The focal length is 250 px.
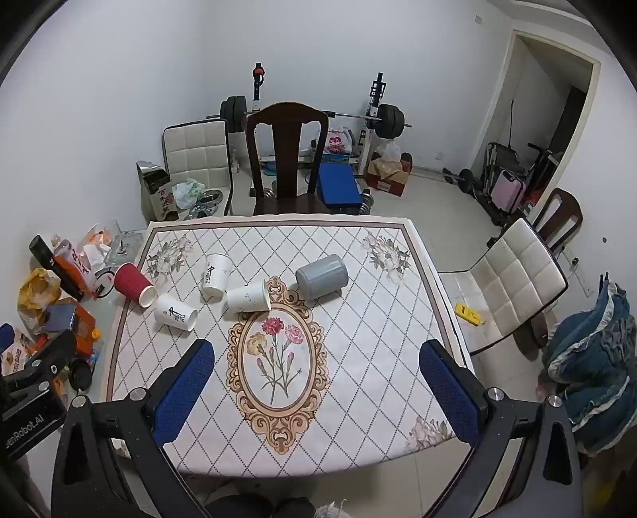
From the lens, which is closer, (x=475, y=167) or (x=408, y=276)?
(x=408, y=276)

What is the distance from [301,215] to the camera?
2.481 ft

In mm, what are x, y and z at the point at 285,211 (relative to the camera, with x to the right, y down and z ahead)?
(-164, -314, 1270)

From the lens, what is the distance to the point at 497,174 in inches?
81.85

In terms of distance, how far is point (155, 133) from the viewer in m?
0.961

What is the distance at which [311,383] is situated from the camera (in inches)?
18.04

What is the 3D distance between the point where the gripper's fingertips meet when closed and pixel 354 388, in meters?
0.393

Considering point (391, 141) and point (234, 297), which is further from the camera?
point (391, 141)

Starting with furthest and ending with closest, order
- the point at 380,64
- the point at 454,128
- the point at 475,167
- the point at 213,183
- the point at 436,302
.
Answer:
the point at 475,167 > the point at 454,128 > the point at 380,64 > the point at 213,183 > the point at 436,302

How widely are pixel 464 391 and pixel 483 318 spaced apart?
1.121 meters

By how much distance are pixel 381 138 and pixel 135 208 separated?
6.432ft

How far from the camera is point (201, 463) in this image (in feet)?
1.064

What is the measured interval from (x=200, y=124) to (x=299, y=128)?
1.836ft

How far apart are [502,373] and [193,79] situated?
2981 mm

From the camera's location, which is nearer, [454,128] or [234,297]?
[234,297]

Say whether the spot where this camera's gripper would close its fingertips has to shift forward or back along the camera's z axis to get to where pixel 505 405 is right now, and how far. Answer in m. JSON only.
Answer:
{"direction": "back", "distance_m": 0.074}

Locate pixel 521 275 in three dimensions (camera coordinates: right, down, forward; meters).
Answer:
(0.880, 0.019, 0.781)

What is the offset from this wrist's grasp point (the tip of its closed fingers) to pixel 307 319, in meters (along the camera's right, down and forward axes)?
(-0.020, 0.073, 0.416)

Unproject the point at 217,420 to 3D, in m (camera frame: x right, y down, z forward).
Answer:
(-0.191, 0.292, 0.386)

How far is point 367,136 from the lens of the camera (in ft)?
6.320

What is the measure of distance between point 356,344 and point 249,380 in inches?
9.52

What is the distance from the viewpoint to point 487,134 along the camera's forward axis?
79.73 inches

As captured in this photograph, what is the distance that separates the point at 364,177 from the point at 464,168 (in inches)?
55.58

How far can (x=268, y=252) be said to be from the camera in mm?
656

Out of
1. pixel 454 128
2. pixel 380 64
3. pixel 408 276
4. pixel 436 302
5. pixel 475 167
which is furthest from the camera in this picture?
pixel 475 167

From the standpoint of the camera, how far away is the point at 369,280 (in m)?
0.628

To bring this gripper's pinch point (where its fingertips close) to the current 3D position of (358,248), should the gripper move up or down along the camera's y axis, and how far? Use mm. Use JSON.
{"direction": "up", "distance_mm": 100}
